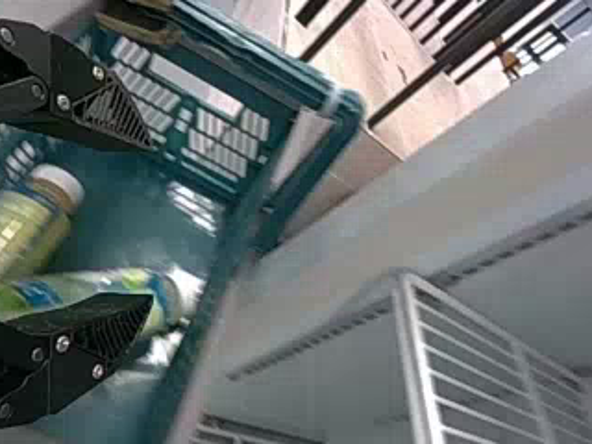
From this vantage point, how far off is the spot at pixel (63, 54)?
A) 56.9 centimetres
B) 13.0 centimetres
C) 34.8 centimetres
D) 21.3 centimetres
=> B) 13.0 centimetres
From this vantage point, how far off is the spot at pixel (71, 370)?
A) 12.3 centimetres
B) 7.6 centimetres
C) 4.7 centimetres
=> A) 12.3 centimetres
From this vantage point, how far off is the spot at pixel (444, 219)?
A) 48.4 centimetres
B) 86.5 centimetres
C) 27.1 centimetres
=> C) 27.1 centimetres
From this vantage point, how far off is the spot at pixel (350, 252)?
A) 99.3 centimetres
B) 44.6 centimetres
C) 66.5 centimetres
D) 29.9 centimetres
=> D) 29.9 centimetres
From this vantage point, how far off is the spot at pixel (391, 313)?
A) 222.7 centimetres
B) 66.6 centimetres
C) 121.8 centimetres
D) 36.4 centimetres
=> D) 36.4 centimetres
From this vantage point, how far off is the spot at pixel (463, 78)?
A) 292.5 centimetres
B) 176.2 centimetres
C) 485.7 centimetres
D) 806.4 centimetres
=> A) 292.5 centimetres
